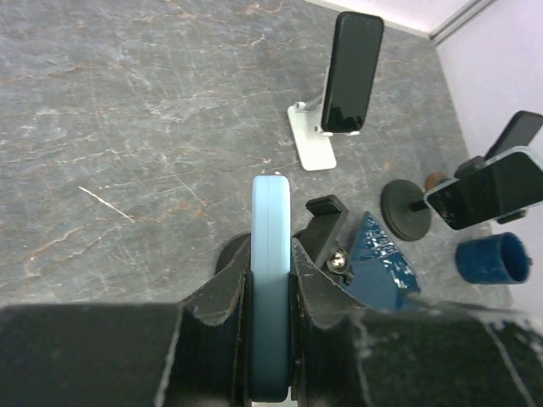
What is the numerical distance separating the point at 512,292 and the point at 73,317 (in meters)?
0.871

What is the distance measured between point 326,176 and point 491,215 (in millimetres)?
235

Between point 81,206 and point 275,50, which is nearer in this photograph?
point 81,206

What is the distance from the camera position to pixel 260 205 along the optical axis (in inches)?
4.53

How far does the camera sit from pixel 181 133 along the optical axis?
0.440 m

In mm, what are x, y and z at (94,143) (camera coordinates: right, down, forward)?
(-213, -72, 387)

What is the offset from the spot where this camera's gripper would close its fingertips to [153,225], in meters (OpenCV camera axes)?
(-0.143, 0.007, 0.244)

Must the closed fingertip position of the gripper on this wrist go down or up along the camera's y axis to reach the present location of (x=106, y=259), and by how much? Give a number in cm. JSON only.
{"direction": "down", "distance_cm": 4.1}

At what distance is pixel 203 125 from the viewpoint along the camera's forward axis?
0.458 m

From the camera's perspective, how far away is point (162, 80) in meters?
0.448

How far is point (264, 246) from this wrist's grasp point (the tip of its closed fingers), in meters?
0.039

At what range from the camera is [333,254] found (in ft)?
0.929

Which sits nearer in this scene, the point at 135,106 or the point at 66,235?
the point at 66,235

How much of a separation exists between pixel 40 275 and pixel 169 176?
17.1 centimetres

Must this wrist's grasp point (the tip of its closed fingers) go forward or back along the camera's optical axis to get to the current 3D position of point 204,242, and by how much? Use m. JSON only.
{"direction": "forward", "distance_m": 0.266}

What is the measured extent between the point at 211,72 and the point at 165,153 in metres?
0.151

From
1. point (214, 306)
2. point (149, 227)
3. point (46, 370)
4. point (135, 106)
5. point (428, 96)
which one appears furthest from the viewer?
point (428, 96)

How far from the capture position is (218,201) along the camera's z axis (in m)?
0.439

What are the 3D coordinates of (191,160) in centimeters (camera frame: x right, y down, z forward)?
(-11.2, -5.8, 43.7)

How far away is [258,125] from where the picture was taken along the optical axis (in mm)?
500

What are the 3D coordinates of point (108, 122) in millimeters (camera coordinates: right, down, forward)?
(-204, -100, 401)

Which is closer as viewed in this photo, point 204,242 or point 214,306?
point 214,306

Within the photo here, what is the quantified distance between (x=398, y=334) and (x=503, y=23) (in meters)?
0.922

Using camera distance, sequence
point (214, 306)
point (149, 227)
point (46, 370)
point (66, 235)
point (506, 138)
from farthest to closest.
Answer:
point (506, 138) > point (149, 227) > point (66, 235) > point (214, 306) > point (46, 370)

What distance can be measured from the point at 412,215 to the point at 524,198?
0.628ft

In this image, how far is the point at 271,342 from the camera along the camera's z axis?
0.100 meters

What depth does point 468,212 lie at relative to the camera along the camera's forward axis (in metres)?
0.455
